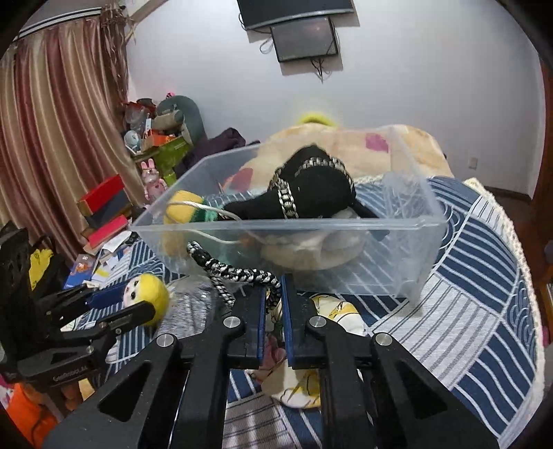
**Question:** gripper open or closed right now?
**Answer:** It looks open, with the two black fingers spread apart.

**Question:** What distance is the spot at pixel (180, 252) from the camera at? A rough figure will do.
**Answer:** 7 in

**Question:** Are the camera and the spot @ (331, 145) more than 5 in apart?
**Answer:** yes

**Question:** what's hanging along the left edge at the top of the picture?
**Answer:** a brownish striped curtain

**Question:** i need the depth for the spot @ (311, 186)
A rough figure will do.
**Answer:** 5 in

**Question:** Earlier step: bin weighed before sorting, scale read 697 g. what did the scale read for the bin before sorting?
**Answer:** 697 g

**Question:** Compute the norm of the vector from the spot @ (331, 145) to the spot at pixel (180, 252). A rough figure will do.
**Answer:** 8 in

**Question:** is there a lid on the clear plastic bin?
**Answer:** No, the top of the bin is open.

